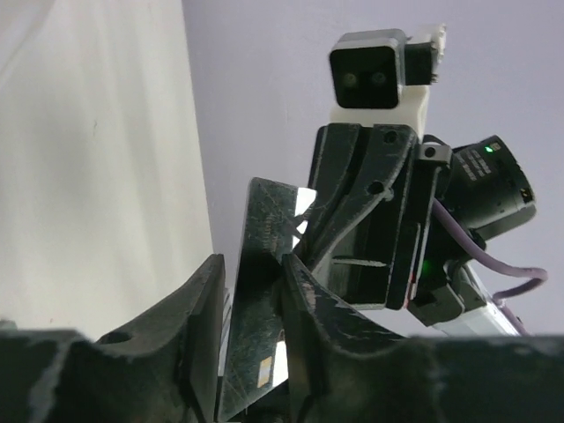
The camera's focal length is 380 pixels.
- lens-to-point column 186, row 55 distance: 654 millimetres
- farther of point column 527, row 110 and point column 63, row 349: point column 527, row 110
- depth to point column 271, row 316: 146 millimetres
